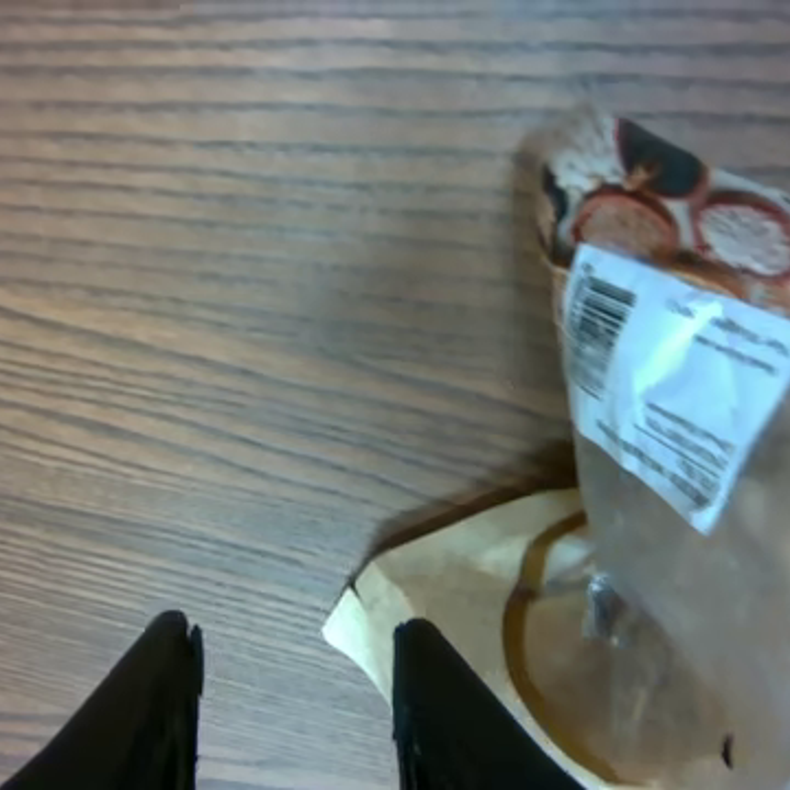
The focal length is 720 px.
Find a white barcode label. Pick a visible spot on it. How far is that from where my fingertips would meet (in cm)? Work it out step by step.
Where the fingertips would meet: at (312, 653), depth ≈ 9.5 cm
White barcode label: at (683, 360), depth ≈ 12.7 cm
Ahead = object depth - fingertip depth = 12.7 - 9.5 = 3.2 cm
Right of the fingertips ≈ 6.6 cm
Down from the fingertips ≈ -4.0 cm
Straight-line distance = √(ahead² + right² + down²) = √(3.2² + 6.6² + (-4.0)²) = 8.4 cm
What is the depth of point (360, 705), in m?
0.25
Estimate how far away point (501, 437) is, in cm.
21.5
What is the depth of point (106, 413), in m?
0.23
